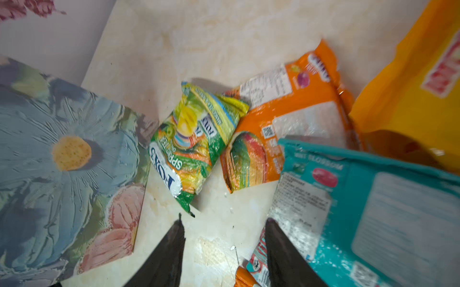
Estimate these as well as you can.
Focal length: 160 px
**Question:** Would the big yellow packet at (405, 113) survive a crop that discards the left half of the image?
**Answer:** yes

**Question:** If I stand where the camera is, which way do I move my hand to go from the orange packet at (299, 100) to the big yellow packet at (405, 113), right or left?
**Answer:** right

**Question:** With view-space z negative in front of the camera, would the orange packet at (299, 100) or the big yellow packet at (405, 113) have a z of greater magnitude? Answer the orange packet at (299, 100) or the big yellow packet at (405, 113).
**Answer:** the orange packet

